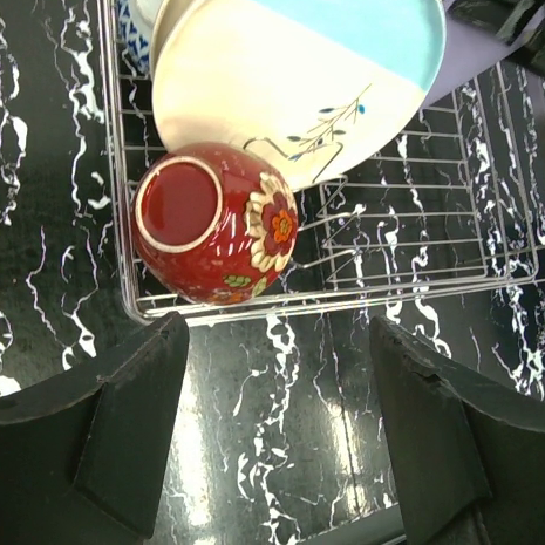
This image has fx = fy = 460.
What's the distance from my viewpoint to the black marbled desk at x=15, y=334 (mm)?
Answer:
Its depth is about 326 millimeters.
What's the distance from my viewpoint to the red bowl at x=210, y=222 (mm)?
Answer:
Its depth is about 266 millimeters.
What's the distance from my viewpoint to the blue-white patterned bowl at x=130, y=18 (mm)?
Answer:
Its depth is about 318 millimeters.
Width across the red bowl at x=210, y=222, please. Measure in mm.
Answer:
About 105 millimeters, judging by the image.
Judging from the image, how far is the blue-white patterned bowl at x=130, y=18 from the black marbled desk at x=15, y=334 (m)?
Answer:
The distance is about 0.239 meters.
